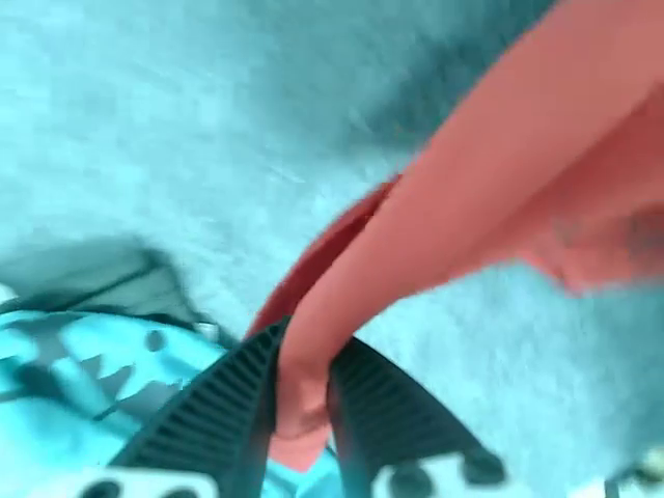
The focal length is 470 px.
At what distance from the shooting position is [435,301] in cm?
22.2

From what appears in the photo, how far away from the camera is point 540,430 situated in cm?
23.7

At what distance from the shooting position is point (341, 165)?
20.5 centimetres

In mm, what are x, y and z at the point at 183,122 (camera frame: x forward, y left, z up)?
(205, 64, 56)

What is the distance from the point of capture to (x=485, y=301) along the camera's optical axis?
0.721 feet

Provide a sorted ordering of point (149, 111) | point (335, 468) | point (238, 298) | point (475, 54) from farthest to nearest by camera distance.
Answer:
point (335, 468), point (238, 298), point (149, 111), point (475, 54)

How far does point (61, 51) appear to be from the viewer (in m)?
0.198

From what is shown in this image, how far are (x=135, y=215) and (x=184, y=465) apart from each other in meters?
0.164

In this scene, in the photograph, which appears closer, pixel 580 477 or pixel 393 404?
pixel 393 404

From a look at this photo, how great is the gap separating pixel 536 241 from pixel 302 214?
0.332ft

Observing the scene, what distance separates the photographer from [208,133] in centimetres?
20.5

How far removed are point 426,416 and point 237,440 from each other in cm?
3.7

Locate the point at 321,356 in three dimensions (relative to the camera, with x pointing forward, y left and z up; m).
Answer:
(0.120, 0.002, -0.027)

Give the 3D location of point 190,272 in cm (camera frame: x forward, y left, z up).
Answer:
(22.8, 6.8, -1.1)

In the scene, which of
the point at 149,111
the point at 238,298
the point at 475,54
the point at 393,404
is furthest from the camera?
the point at 238,298

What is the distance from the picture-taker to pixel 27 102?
208 mm

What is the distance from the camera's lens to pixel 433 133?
0.197 metres

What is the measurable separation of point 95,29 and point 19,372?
0.480ft

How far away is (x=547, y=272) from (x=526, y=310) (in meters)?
0.021

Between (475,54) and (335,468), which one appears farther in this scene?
(335,468)

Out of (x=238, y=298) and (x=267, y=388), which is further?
(x=238, y=298)

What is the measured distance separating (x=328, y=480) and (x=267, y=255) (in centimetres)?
12.6

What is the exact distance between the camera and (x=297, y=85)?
0.195 m
